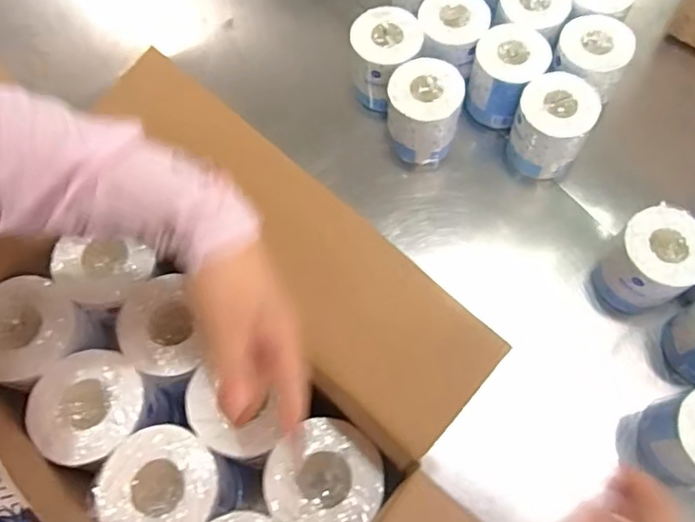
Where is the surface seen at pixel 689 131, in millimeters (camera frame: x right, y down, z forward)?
(593, -224, 985)

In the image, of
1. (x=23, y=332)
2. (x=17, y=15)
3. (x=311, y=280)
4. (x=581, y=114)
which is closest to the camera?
(x=311, y=280)

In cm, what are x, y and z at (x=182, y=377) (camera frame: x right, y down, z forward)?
(-15.1, 10.6, 53.5)

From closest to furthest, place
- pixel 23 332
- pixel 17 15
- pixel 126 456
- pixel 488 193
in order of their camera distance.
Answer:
pixel 126 456 → pixel 23 332 → pixel 488 193 → pixel 17 15

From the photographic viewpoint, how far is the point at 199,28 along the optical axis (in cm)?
103.7

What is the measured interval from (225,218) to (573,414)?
24.37 inches

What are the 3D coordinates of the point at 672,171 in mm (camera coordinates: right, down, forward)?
(596, -164, 1045)

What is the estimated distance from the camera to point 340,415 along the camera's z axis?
504 millimetres

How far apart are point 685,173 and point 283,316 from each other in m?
0.96

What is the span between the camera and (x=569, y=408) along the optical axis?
78.0 cm

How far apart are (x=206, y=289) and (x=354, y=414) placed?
212mm

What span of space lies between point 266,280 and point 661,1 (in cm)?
94.2

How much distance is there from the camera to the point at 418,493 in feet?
1.26

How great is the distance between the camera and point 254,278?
13.80 inches

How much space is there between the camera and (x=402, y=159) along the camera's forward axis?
0.86 m

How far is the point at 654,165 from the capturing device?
1054 mm

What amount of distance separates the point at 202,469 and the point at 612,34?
749 mm

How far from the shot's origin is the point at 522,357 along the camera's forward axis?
832mm

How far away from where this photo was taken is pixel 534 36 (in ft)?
2.62

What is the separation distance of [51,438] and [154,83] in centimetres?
32.6

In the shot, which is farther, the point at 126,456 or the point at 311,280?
the point at 126,456

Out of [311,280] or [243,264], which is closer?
[243,264]

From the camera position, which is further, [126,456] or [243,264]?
[126,456]
